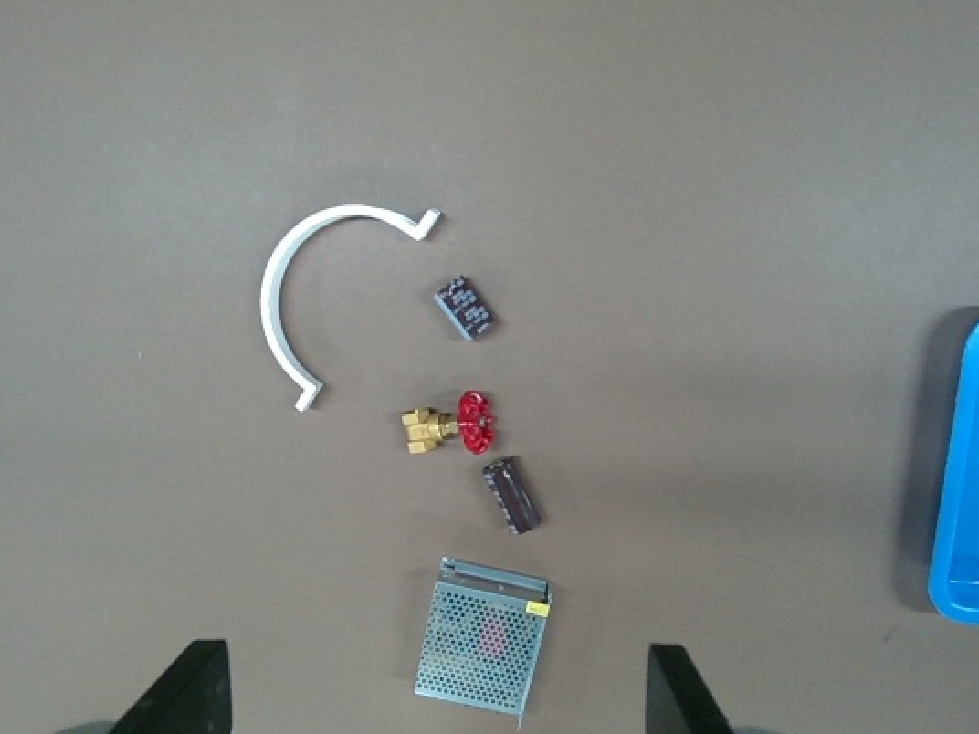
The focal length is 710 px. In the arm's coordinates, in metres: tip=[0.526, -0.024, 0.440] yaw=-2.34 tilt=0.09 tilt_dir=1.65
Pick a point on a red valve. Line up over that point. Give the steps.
Red valve: at (473, 408)
Going straight down, the gripper lands at: (501, 407)
Error right in the picture ≈ -0.020 m
Error up in the picture ≈ 0.005 m
Picture right, in the arm's axes = (cos(yaw), sin(yaw)) = (cos(-2.34), sin(-2.34)) = (-0.696, -0.718)
Picture up, in the arm's axes = (-sin(yaw), cos(yaw)) = (0.718, -0.696)
Move = error right × picture right + error up × picture up = -0.020 × (-0.696, -0.718) + 0.005 × (0.718, -0.696) = (0.018, 0.011) m
New position = tip + move = (0.526, -0.024) + (0.018, 0.011) = (0.544, -0.013) m
Length of the move = √(0.018² + 0.011²) = 0.021 m
Lined up already (within 0.02 m)? 0.021 ≥ 0.02, so no
